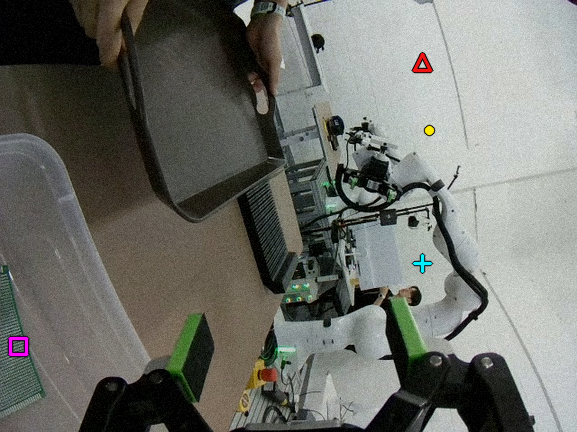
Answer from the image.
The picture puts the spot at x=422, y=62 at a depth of 358.3 centimeters.
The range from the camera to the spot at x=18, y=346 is 19.2 centimeters.
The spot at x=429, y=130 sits 388.2 centimeters from the camera.
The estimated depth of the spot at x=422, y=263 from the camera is 449.0 centimeters.
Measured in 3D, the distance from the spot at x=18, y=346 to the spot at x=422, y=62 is 443.9 centimeters.
